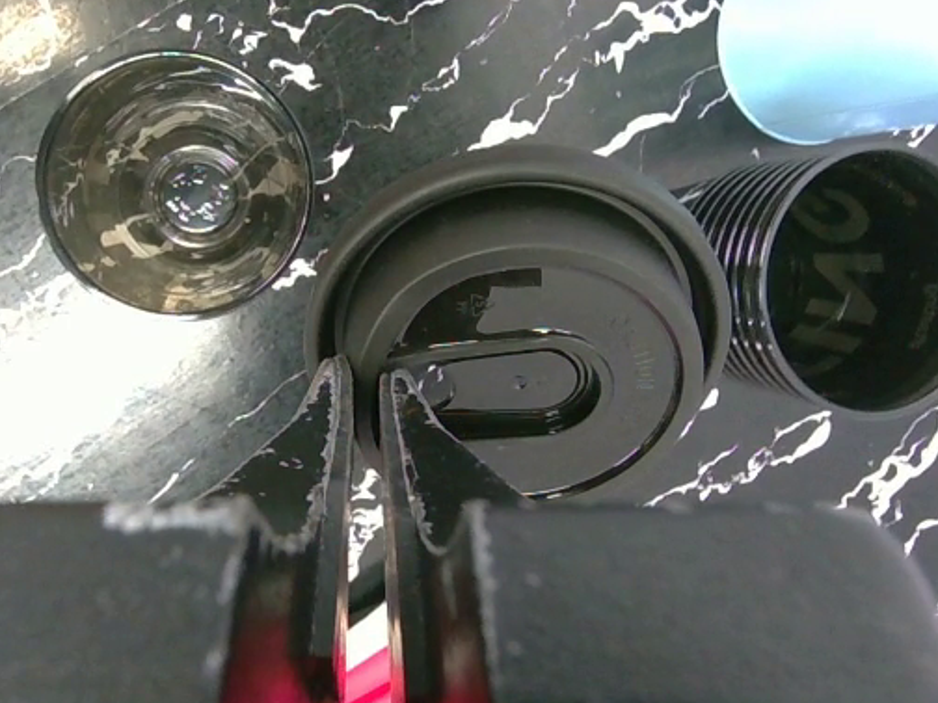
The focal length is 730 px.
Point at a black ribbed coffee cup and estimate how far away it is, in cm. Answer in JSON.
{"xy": [838, 248], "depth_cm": 28.9}
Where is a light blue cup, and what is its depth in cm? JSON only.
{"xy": [842, 17], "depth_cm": 29.5}
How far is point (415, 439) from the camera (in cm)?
10.1
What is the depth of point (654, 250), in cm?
13.4
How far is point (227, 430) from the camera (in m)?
0.34
